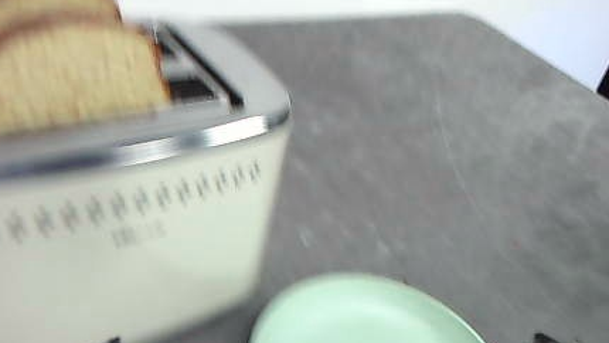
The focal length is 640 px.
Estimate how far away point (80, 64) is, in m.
0.35
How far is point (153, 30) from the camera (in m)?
0.45
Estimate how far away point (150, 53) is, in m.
0.37
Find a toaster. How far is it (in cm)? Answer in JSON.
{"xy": [26, 248], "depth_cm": 34.6}
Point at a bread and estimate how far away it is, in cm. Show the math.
Location: (54, 71)
Opposite edges: (58, 15), (75, 122)
Span in pixels = √((75 − 58)² + (122 − 15)²) = 108 px
True span ≈ 5.6 cm
Distance from the camera = focal length × true span / span in pixels = 640 × 5.6 / 108 = 33.2 cm
